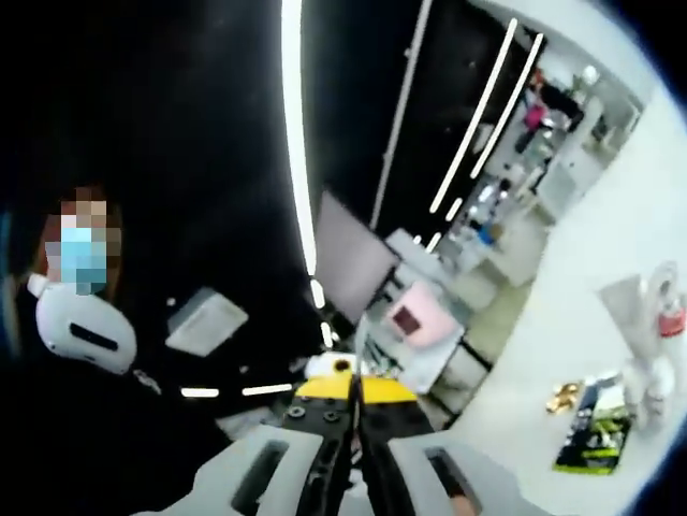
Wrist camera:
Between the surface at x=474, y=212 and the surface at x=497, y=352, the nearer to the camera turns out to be the surface at x=497, y=352.
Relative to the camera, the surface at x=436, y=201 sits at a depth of 5.00 m.
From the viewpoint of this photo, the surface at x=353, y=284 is 0.91 m away.
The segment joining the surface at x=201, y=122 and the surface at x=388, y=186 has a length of 3.06 m.
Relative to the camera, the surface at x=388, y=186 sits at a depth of 3.68 m.
